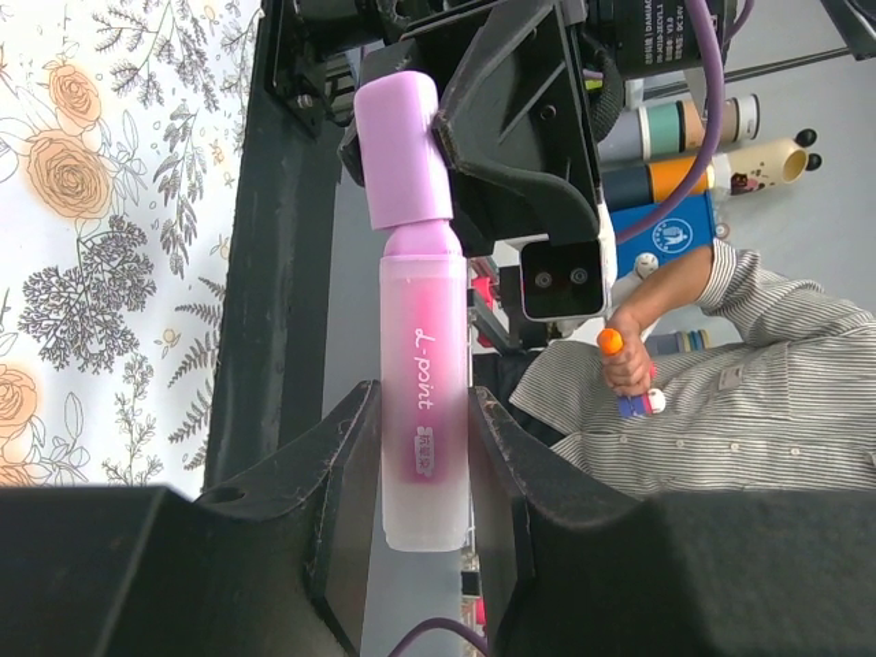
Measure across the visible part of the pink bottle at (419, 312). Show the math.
Actual span ≈ 12.6 cm
Edges: (403, 73), (436, 551)
Apparent span = √((436 - 403)² + (551 - 73)²) = 479 px
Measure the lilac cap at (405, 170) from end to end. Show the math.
Actual span ≈ 3.8 cm
Edges: (392, 76), (413, 222)
Apparent span = √((413 - 392)² + (222 - 76)²) = 148 px
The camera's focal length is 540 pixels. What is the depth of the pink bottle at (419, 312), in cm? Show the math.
Distance = focal length · actual span / apparent span = 540 · 12.6 / 479 = 14.2 cm
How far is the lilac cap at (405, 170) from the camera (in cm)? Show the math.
Distance = focal length · actual span / apparent span = 540 · 3.8 / 148 = 13.9 cm
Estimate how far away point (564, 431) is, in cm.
104.4
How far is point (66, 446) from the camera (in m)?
0.233
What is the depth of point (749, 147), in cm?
250.0
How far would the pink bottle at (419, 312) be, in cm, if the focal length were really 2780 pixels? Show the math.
Distance = focal length · actual span / apparent span = 2780 · 12.6 / 479 = 73.1 cm
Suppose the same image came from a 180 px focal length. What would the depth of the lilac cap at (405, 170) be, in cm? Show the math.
Distance = focal length · actual span / apparent span = 180 · 3.8 / 148 = 4.6 cm
